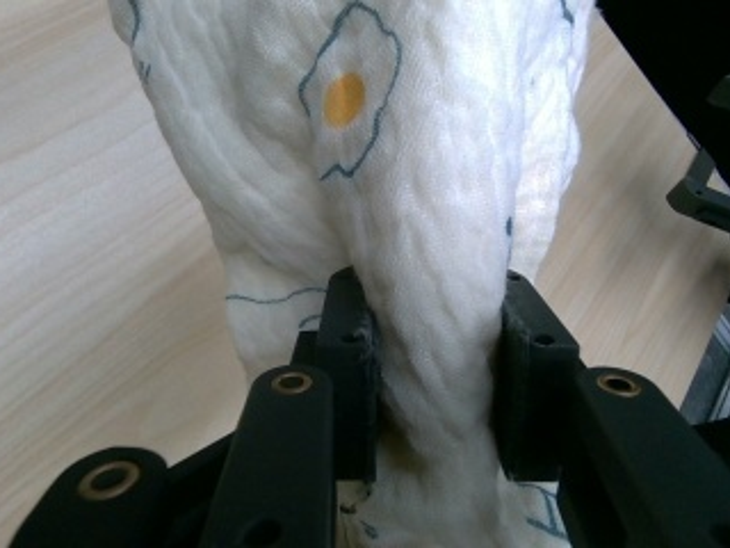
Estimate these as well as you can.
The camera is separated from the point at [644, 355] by 33.7 cm.
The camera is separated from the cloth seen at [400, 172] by 7.7 cm.
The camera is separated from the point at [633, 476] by 5.3 cm.
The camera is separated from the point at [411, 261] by 8.0 cm.
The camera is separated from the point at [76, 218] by 21.0 cm.
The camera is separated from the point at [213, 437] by 21.5 cm.
